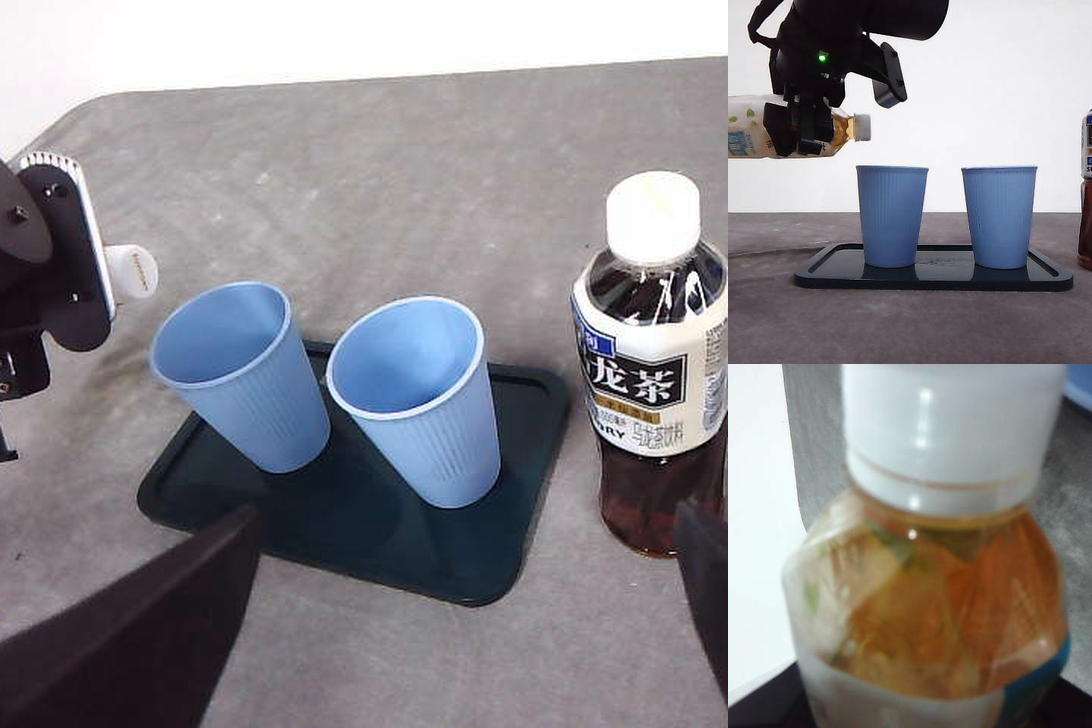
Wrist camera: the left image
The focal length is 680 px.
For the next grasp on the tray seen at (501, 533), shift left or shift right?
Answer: right
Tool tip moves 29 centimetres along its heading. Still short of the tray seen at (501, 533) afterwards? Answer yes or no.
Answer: no
